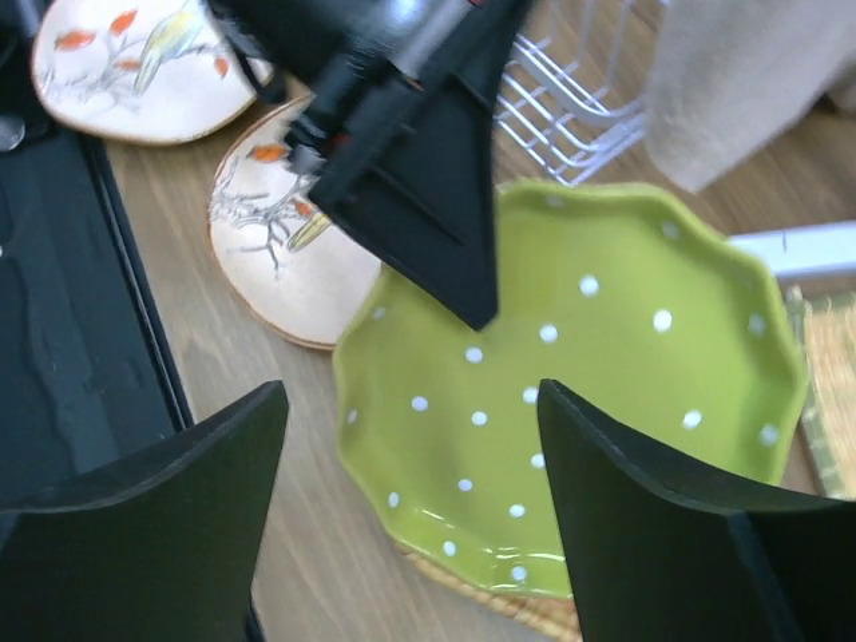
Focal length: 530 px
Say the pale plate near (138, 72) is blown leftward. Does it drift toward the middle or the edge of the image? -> the edge
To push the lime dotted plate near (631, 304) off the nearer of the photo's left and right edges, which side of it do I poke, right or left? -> left
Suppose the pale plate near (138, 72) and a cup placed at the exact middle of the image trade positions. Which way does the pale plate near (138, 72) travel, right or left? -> right
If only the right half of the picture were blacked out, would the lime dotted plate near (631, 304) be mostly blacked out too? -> yes
